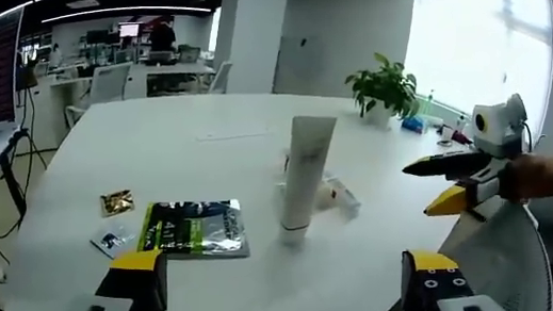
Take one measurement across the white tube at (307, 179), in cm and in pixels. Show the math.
Actual span ≈ 4.6 cm
Edge pixels: (286, 175), (321, 183)
Span in pixels = sqrt((321 - 286)^2 + (183 - 175)^2) = 36 px
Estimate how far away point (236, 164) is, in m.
0.508
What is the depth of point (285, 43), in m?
3.947
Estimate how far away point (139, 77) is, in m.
1.877
